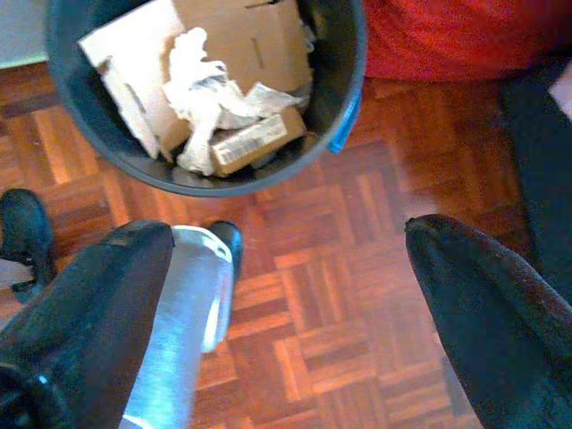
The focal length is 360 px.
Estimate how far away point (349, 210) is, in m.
0.65
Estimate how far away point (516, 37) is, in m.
0.47
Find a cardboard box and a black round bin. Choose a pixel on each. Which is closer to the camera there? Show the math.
Cardboard box: at (235, 151), depth ≈ 45.3 cm
Black round bin: at (338, 20), depth ≈ 38.0 cm
Compare the depths: 38.0 < 45.3
Closer: black round bin
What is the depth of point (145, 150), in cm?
41.5
